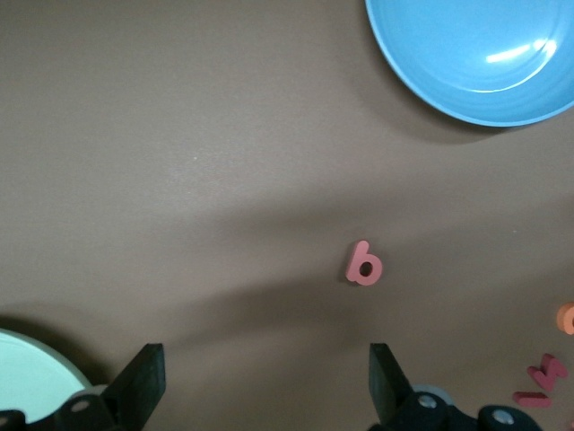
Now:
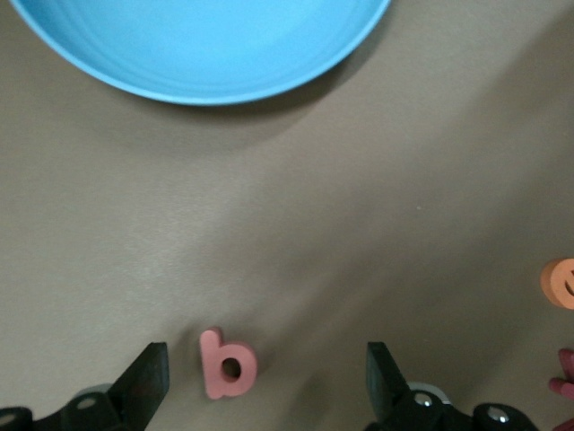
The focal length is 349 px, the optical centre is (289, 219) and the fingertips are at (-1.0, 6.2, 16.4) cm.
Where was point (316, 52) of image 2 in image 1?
[496, 107]
